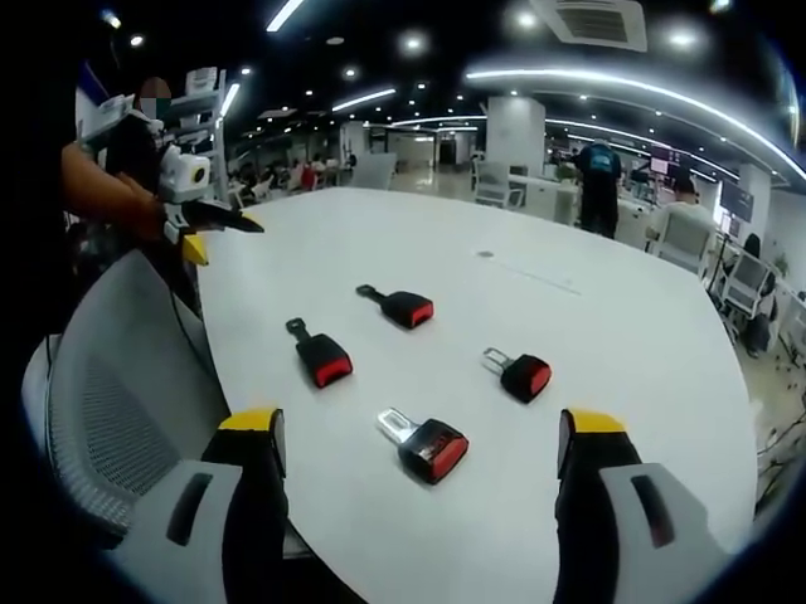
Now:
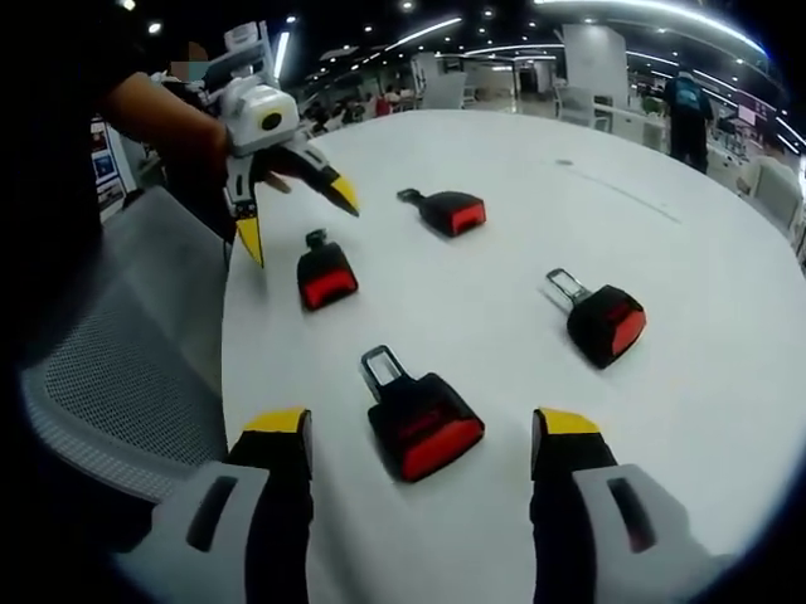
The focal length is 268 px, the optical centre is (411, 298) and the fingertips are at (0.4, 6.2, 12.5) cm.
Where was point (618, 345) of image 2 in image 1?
[535, 388]
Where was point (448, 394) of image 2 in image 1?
[444, 427]
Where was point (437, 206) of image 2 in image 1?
[397, 305]
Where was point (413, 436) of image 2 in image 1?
[431, 454]
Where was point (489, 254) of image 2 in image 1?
[439, 340]
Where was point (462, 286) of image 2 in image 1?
[426, 364]
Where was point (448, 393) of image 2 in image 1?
[444, 427]
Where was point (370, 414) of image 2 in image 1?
[399, 451]
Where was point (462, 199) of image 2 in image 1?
[416, 299]
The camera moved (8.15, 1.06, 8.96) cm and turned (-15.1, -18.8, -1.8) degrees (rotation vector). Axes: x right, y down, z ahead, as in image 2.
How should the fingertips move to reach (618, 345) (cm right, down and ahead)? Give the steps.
Same point in image 1: (535, 388)
Lens distortion: too large to triangulate
Depth by eye ≈ 13.1 cm
Right of the camera ≈ 13.2 cm
Down from the camera ≈ 3.0 cm
Offset = (right, down, depth) - fingertips = (13.2, 3.0, 13.1) - (0.4, 6.2, 12.5) = (12.8, -3.2, 0.6) cm
Would closing now pinch that exact spot? no
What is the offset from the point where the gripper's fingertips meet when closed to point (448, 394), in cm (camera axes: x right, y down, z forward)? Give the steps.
Same point in image 1: (444, 427)
Lens distortion: small
Without the rotation = (444, 427) rotated by (15.1, 18.8, 1.8) degrees = (530, 358)
Disparity in x = 530 - 448 = 82 px
Pixels from centre = 530 - 411 = 119 px
Depth = (focal length × move right - pixels from centre × move ahead) / disparity = (268 × 8.15 - 119 × 8.96) / 82 = (2184.2 - 1066.24) / 82 = 1117.96 / 82 = 13.6 cm
Right of the camera ≈ 2.0 cm
Down from the camera ≈ 5.1 cm
Offset = (right, down, depth) - fingertips = (2.0, 5.1, 13.6) - (0.4, 6.2, 12.5) = (1.6, -1.1, 1.1) cm
Would closing now pinch that exact spot? maybe
